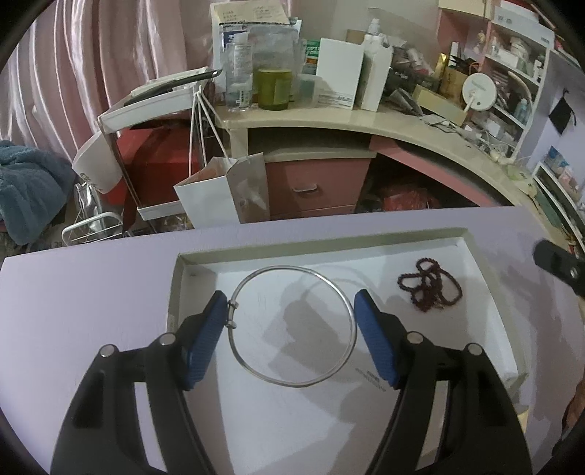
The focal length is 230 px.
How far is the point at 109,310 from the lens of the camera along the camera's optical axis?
144 mm

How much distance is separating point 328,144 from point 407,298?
1.542ft

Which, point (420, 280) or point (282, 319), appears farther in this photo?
point (420, 280)

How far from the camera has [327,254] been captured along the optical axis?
0.616 feet

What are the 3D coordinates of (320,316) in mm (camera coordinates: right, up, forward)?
(21, -58, 162)

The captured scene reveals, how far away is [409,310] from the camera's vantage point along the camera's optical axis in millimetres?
167

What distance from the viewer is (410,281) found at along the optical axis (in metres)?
0.18

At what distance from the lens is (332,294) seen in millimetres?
174

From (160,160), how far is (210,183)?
0.15 m

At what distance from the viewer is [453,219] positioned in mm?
251

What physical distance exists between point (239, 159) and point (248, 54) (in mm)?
231

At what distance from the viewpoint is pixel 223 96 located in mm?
414

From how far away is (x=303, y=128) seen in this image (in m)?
0.55

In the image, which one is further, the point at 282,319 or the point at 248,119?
the point at 248,119

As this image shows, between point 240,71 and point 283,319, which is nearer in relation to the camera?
point 283,319

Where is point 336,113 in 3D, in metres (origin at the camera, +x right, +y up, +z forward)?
(0.109, 0.307, 0.478)

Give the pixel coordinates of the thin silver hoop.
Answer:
[293,384]

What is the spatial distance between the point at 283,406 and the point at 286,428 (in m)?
0.02
